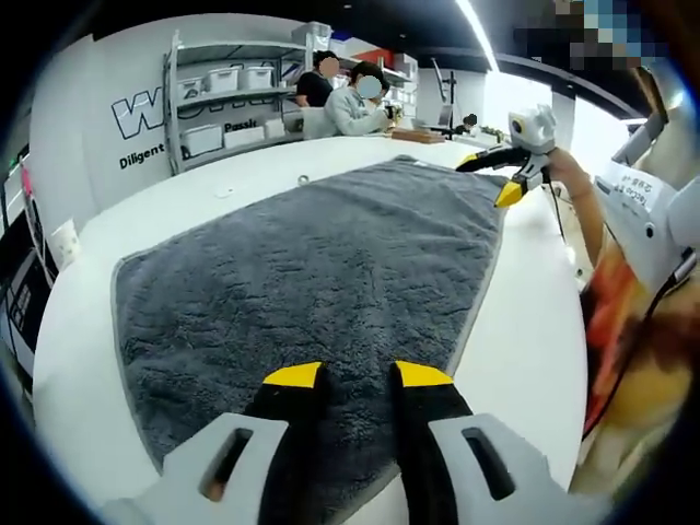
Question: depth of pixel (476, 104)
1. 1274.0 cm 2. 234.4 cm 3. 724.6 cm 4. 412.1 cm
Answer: 4

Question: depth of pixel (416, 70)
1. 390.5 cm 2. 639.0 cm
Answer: 1

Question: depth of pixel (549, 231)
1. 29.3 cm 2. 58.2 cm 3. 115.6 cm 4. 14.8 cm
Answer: 1

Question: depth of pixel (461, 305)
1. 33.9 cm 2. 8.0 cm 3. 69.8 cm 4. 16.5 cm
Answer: 4

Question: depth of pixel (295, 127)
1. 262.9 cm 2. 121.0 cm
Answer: 1

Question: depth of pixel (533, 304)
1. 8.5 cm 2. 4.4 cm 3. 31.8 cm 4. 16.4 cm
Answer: 4

